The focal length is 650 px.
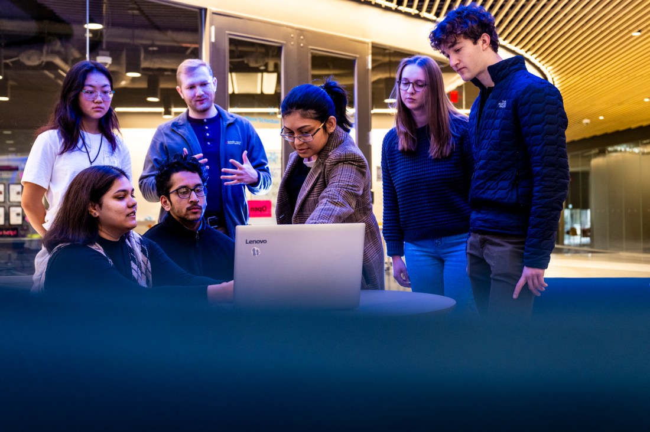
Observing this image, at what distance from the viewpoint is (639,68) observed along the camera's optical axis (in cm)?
1111

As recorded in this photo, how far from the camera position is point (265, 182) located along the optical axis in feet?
10.7

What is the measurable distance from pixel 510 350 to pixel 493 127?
65.1 inches

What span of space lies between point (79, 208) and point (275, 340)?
1.77 meters

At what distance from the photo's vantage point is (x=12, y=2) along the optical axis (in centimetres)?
523

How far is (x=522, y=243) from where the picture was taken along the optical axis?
202 cm

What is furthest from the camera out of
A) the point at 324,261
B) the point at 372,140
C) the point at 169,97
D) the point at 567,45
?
the point at 567,45

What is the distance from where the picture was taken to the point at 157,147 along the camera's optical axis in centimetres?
327

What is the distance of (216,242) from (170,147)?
2.14 ft

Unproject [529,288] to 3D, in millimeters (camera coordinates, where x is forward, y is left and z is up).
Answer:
(1919, -603, -213)

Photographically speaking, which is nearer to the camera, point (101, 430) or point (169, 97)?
point (101, 430)

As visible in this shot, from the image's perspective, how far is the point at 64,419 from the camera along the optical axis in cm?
53

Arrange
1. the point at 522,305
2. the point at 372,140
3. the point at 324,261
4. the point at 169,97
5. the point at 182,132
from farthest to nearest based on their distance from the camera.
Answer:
the point at 372,140 > the point at 169,97 > the point at 182,132 > the point at 522,305 > the point at 324,261

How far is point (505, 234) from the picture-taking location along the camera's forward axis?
2.03m

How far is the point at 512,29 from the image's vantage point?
9008 mm

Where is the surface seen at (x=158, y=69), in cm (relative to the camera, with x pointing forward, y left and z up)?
(580, 149, 131)

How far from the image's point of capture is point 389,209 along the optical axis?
2887mm

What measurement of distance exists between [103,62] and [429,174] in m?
3.91

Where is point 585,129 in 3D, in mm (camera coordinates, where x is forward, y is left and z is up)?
(19562, -7819, 2601)

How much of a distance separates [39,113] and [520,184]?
4.58 metres

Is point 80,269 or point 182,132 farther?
point 182,132

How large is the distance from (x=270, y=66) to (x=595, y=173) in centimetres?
1736

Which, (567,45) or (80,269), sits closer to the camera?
(80,269)
